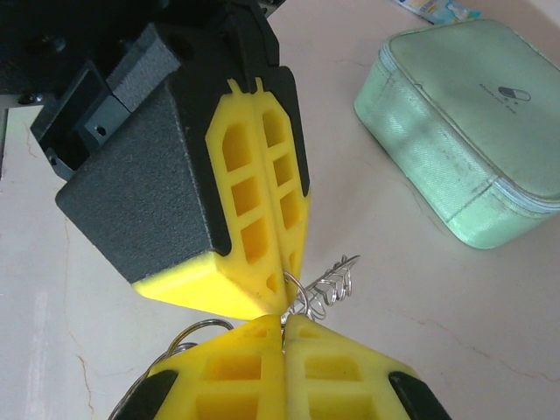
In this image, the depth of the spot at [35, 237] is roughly 29 cm.
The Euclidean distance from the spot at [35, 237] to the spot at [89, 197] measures 26 cm.
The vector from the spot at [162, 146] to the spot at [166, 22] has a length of 3 cm.
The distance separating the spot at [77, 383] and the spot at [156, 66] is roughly 26 cm.
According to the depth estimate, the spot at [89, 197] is 9 cm from the camera.
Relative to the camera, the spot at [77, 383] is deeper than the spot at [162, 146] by 18 cm.
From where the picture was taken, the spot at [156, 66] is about 7 cm away.
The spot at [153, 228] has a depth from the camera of 8 cm.
